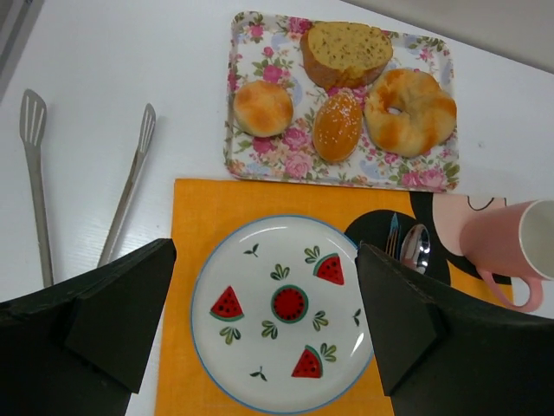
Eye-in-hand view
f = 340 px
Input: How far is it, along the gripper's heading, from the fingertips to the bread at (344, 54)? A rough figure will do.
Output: ~0.33 m
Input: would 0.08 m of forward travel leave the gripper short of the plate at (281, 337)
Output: no
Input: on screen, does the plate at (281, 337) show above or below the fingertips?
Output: below
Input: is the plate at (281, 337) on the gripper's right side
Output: yes
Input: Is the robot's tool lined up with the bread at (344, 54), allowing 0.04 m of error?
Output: no
